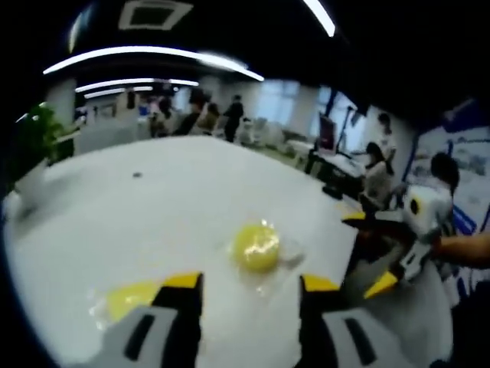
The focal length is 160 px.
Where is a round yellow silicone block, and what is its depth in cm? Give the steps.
Pixel: (256, 247)
Edges: (233, 248), (279, 248)
Span in pixels = 279 - 233 = 46 px
True span ~ 7.0 cm
Depth = focal length * true span / span in pixels = 160 * 7.0 / 46 = 24.3 cm
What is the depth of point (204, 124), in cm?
267.0
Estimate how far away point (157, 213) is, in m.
0.300
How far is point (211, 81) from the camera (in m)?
4.637
